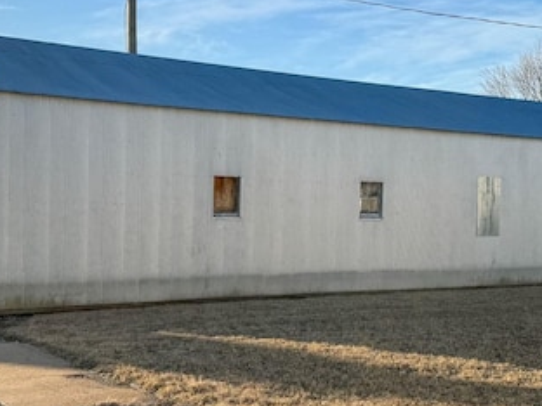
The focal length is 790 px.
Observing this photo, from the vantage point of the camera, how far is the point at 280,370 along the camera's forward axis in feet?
24.7

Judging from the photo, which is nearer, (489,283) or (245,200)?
(245,200)

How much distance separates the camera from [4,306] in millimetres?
11400

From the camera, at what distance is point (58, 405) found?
611 cm

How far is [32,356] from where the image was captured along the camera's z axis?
8291 mm

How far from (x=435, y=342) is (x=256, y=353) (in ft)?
7.30

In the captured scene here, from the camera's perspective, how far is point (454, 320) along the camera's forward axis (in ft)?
37.2

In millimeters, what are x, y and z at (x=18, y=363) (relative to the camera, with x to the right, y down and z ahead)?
(-2540, 1616, 7888)

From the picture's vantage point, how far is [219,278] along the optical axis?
13.5 metres

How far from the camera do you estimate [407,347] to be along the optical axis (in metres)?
8.83

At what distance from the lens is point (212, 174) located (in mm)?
13517

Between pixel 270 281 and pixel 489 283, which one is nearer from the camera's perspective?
pixel 270 281

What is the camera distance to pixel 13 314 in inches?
446

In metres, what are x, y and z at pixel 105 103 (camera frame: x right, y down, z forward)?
(-2.59, -1.55, 12.32)

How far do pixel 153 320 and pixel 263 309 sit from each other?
2023 mm

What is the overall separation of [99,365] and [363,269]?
27.1 feet

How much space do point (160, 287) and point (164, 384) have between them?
242 inches

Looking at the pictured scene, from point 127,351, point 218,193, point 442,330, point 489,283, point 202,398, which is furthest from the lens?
point 489,283

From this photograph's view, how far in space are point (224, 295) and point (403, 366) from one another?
6173 millimetres

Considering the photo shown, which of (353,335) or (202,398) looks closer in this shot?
(202,398)

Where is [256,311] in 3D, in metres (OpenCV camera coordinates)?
(-0.23, 1.64, 11.95)

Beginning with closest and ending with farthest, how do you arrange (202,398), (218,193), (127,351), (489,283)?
(202,398) < (127,351) < (218,193) < (489,283)

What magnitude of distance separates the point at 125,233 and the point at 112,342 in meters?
3.78
